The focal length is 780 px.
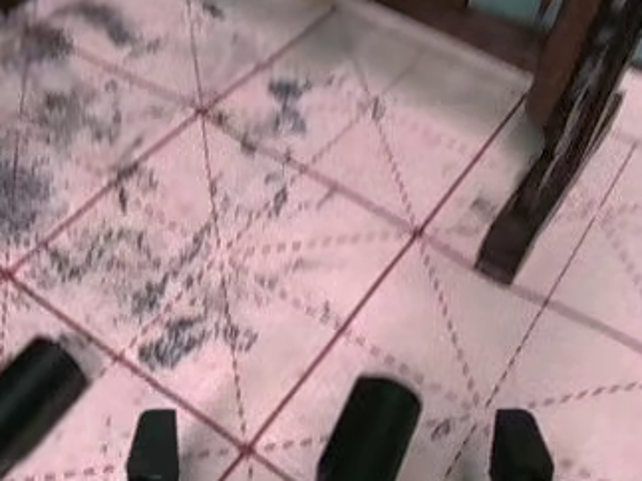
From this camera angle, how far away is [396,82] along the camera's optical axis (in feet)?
1.156

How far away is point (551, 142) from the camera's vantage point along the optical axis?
263 millimetres

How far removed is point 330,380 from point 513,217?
8.5cm

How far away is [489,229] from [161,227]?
0.385 feet

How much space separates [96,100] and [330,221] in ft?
0.387

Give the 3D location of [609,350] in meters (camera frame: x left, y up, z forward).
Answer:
(-0.096, -0.037, 0.264)

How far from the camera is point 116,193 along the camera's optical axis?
293 mm

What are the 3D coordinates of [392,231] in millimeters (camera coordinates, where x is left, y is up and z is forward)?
(-26, 4, 292)

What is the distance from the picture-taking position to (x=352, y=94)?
1.130ft

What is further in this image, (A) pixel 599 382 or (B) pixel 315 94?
(B) pixel 315 94

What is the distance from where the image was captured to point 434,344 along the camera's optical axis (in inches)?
10.28

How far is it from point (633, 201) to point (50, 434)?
23.0 centimetres

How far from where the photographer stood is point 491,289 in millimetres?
277

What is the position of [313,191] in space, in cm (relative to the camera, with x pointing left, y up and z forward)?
(0.3, 1.9, 30.2)

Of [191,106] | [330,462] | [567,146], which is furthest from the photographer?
[191,106]

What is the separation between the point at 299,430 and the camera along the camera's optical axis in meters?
0.238

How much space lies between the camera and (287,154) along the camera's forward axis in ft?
1.035

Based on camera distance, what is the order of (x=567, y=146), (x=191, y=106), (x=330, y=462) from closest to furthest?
(x=330, y=462) → (x=567, y=146) → (x=191, y=106)

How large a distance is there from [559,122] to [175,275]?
0.457 ft

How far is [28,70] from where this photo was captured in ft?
1.107

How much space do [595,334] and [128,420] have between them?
15.5cm

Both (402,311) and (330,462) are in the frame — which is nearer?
(330,462)

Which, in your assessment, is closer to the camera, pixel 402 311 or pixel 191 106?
pixel 402 311
